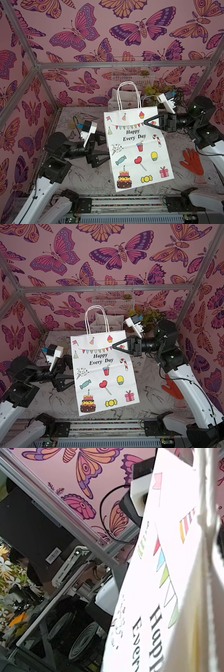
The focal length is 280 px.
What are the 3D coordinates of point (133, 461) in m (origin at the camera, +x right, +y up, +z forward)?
(0.058, 0.239, 0.734)

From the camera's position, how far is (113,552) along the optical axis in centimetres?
87.3

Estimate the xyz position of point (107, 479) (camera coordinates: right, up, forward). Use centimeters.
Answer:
(-0.8, 20.2, 78.3)

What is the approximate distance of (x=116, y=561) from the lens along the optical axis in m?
0.879

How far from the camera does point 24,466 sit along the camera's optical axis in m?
0.835

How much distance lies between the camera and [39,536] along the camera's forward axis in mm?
998

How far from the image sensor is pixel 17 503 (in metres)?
0.974

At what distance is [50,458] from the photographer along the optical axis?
2.625 ft

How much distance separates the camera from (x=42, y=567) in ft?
3.315

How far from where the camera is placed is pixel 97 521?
857 mm

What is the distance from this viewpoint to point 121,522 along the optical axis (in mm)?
835

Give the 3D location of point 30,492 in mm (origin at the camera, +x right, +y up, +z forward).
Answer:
(-203, 172, 841)
